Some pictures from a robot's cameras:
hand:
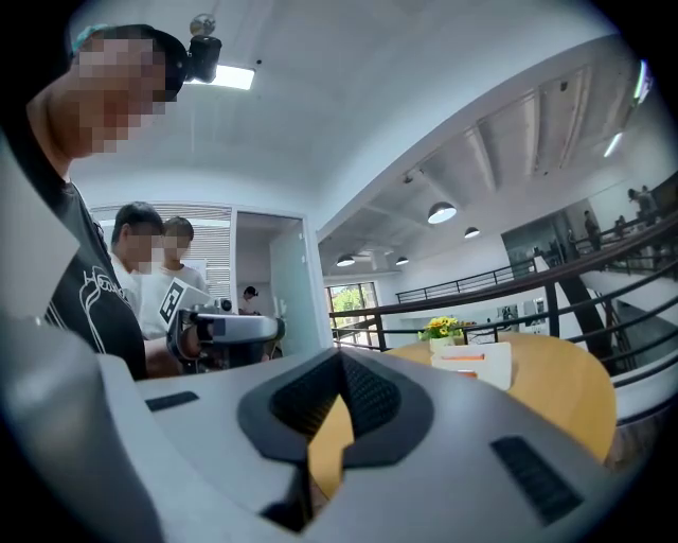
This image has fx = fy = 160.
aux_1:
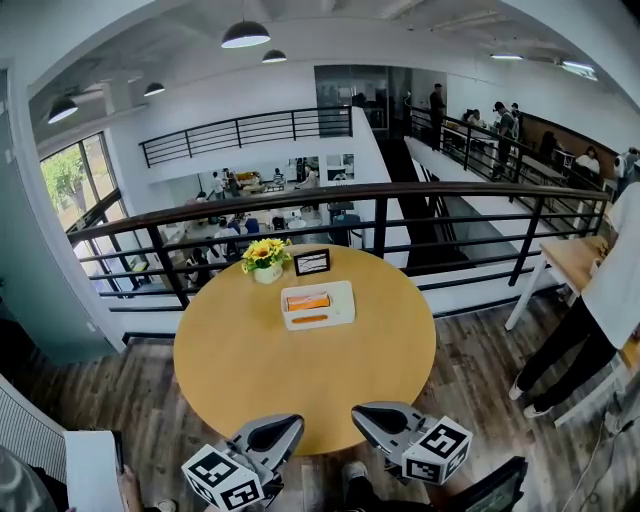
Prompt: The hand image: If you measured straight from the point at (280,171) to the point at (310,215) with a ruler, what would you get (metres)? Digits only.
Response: 0.76

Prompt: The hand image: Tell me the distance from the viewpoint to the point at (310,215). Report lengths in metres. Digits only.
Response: 1.92

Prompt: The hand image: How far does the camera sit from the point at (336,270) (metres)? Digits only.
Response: 4.70

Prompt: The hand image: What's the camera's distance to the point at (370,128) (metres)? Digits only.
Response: 1.21

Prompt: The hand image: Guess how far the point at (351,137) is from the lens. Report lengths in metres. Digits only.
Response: 1.44

